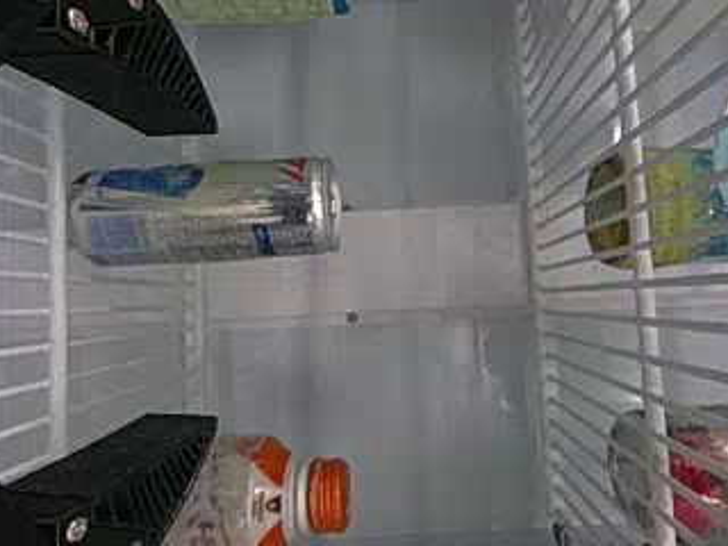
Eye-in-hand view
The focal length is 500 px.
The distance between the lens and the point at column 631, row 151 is 22.1 centimetres.
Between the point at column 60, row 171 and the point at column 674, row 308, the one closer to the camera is the point at column 60, row 171.
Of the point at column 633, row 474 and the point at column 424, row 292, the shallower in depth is the point at column 633, row 474.
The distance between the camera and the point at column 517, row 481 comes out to 39.2 centimetres.
